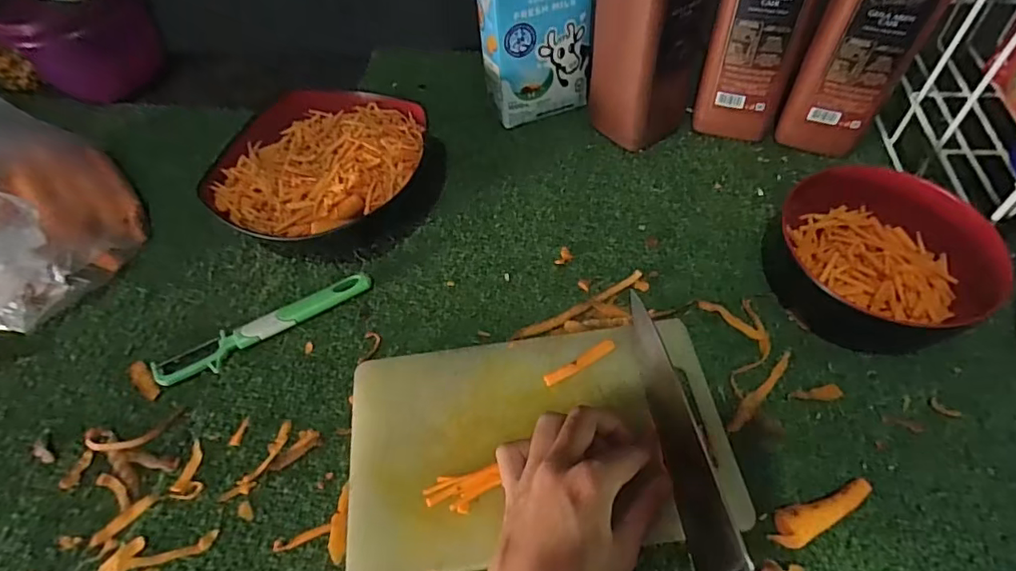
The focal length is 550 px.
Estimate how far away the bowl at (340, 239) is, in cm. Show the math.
Endpoints: (199, 180), (445, 180)
Real span ~ 22.4 cm
Span in the image = 445 - 199 = 246 px
Distance from the camera = focal length * real span / span in the image = 550 * 22.4 / 246 = 50.1 cm
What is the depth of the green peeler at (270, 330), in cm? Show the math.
Endpoints: (155, 380), (371, 282)
Real span ~ 18.9 cm
Span in the image = sqrt((371 - 155)**2 + (380 - 282)**2) = 237 px
Distance from the camera = focal length * real span / span in the image = 550 * 18.9 / 237 = 43.9 cm
